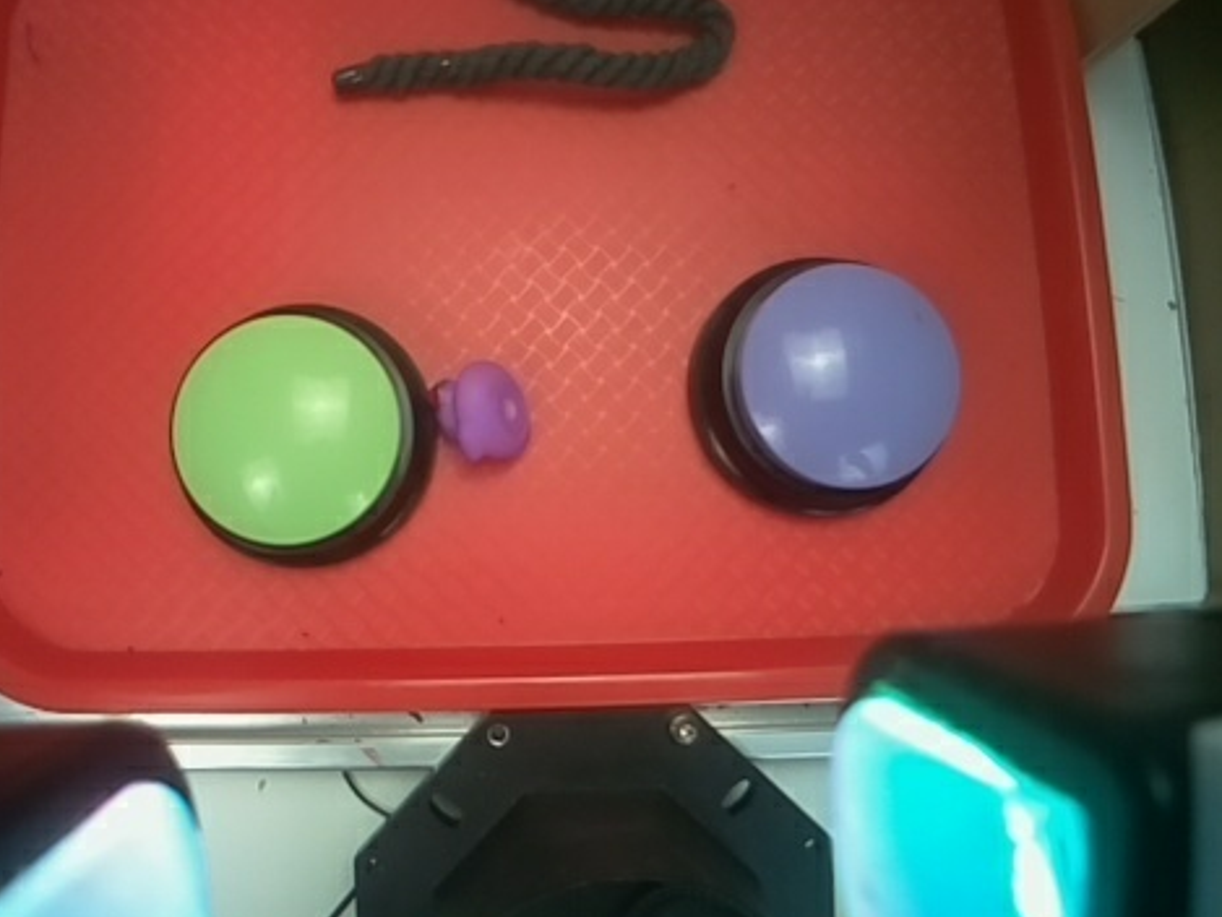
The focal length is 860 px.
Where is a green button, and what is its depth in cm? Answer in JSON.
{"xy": [300, 436], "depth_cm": 25.7}
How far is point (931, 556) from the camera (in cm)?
29.8
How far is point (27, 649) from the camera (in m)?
0.283
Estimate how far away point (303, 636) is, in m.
0.290
